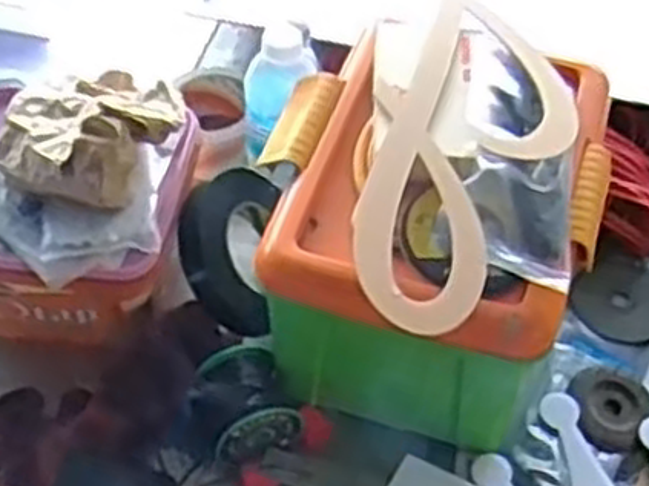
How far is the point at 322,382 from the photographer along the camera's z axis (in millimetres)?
813

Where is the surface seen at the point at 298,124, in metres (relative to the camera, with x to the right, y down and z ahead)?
(-0.019, -0.089, 0.802)

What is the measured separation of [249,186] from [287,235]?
0.169 metres

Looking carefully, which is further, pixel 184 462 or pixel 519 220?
pixel 184 462

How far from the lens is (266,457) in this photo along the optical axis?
0.790 metres

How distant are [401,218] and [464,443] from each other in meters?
0.196

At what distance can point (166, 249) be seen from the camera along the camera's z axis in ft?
2.758

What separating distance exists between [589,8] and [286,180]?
525 millimetres

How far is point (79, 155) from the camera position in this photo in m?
0.797

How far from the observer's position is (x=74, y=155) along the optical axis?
0.797 m

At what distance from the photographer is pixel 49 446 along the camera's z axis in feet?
2.630

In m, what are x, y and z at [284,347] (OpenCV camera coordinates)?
(-0.030, 0.079, 0.800)

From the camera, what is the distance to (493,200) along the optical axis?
2.374 ft

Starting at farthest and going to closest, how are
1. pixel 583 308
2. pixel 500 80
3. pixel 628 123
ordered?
pixel 628 123 → pixel 583 308 → pixel 500 80

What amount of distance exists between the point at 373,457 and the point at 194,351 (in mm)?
166

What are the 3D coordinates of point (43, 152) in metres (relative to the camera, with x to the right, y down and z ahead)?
(-0.208, -0.067, 0.798)

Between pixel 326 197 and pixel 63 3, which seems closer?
pixel 326 197

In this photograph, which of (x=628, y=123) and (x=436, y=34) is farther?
(x=628, y=123)

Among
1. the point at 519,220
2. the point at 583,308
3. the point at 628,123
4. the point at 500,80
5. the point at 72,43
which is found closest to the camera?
the point at 519,220

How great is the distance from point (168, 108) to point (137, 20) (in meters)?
0.345

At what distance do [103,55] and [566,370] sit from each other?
589 mm

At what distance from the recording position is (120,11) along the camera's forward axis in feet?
3.841

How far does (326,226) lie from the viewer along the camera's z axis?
74.8 centimetres
